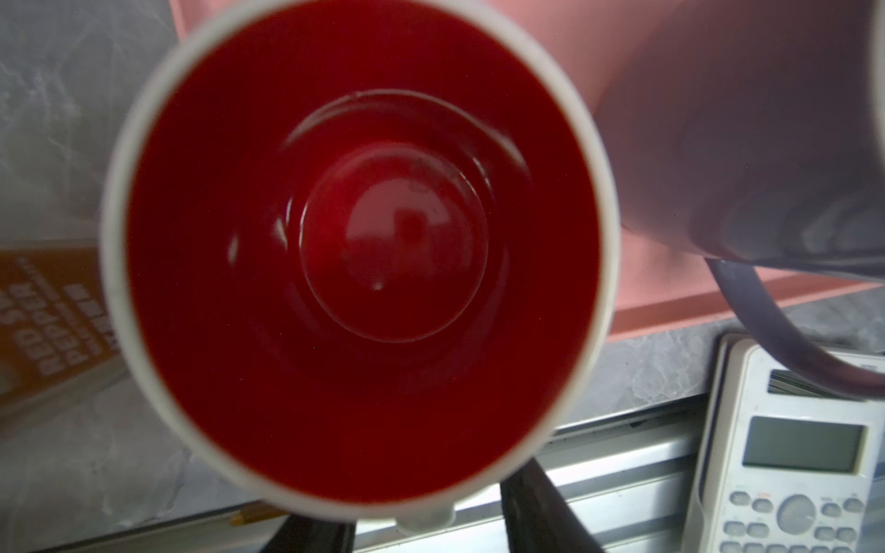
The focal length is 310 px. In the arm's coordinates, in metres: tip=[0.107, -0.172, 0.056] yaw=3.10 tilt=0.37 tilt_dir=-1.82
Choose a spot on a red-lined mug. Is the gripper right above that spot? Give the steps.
Red-lined mug: pixel (361, 233)
Going straight down, the gripper lands at: (419, 376)
Error right in the image ~ -0.024 m
Error up in the image ~ 0.061 m
Image right, in the arm's axes = (cos(yaw), sin(yaw)) = (cos(3.10), sin(3.10)) = (-0.999, 0.042)
Image up, in the arm's axes = (-sin(yaw), cos(yaw)) = (-0.042, -0.999)
Move = error right * image right + error up * image up = -0.024 * (-0.999, 0.042) + 0.061 * (-0.042, -0.999) = (0.021, -0.062) m
New position = tip + move = (0.107, -0.172) + (0.021, -0.062) = (0.128, -0.234) m
Distance to move = sqrt(0.021**2 + (-0.062)**2) = 0.065 m
Lined up (within 0.02 m)? 0.065 >= 0.02, so no
